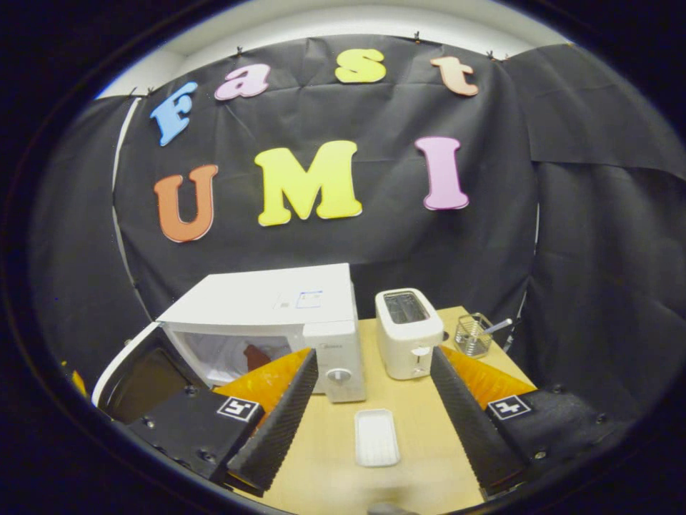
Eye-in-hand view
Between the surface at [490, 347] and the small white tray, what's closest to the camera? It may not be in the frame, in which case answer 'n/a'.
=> I'd say the small white tray.
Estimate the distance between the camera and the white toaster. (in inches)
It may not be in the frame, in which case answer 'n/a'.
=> Estimated at 16.3 inches.
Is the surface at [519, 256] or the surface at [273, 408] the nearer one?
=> Closer: the surface at [273, 408]
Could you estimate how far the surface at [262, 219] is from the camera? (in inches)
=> Estimated at 29.7 inches.
